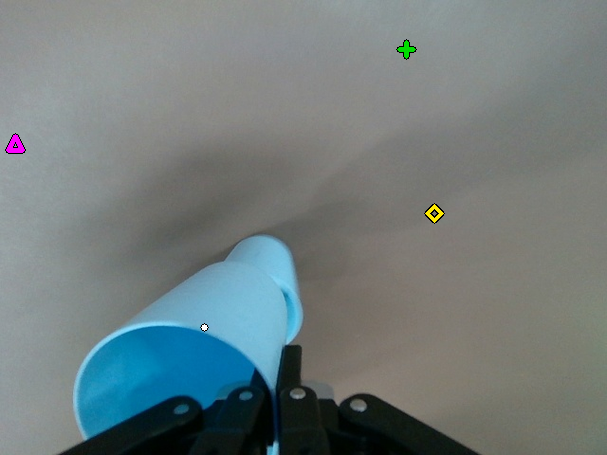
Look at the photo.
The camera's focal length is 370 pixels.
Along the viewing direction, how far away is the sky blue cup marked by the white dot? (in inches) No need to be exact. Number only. 5
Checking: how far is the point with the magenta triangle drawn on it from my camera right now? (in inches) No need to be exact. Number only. 12
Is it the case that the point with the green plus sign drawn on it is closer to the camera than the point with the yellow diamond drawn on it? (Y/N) Y
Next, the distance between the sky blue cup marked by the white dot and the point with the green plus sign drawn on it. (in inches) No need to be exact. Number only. 10
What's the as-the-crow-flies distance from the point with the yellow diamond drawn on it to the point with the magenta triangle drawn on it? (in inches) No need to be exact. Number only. 14
